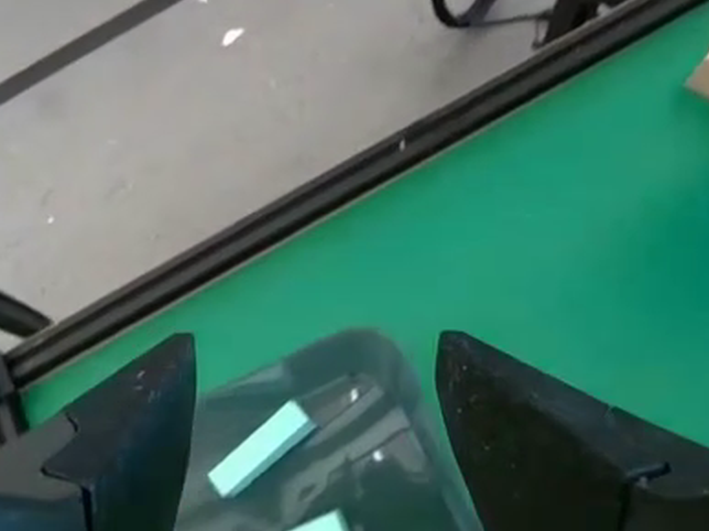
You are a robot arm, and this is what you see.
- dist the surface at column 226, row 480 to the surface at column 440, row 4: 127.3 centimeters
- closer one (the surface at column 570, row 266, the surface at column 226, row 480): The surface at column 226, row 480
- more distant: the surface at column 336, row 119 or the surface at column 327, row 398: The surface at column 336, row 119
